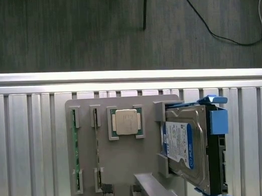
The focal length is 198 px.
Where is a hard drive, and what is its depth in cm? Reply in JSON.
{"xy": [185, 144], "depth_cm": 26.4}
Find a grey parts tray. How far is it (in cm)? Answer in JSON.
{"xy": [117, 160], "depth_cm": 35.4}
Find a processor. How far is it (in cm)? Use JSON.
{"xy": [125, 121], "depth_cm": 34.3}
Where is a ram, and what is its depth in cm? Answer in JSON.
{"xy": [97, 149], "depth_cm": 34.6}
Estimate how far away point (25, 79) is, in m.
0.348
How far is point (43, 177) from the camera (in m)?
0.350
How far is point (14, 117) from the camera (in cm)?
34.6
